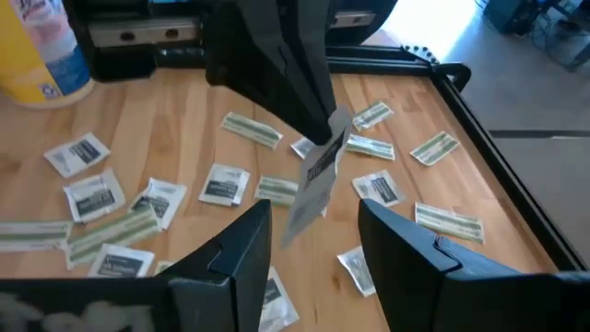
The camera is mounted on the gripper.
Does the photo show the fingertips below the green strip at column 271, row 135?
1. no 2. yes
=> 2
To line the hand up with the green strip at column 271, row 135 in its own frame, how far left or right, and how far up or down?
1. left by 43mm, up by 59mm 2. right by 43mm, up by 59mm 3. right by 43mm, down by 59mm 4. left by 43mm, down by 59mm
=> 4
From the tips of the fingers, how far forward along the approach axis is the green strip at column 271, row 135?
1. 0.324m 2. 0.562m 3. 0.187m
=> 1
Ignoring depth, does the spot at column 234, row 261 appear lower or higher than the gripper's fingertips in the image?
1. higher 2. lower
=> 2
